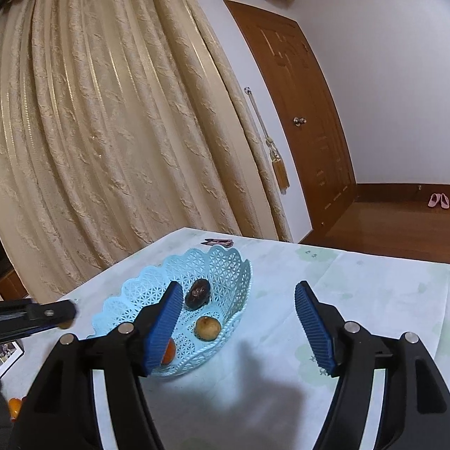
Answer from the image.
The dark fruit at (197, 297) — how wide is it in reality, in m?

Probably around 0.028 m.

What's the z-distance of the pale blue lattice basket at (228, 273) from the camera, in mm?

I'd say 272 mm.

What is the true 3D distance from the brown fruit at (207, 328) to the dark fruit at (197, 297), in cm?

Approximately 6.0 cm.

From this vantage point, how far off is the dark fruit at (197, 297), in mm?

I'd estimate 256 mm.

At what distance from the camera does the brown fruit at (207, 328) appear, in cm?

Looks like 20.2 cm.

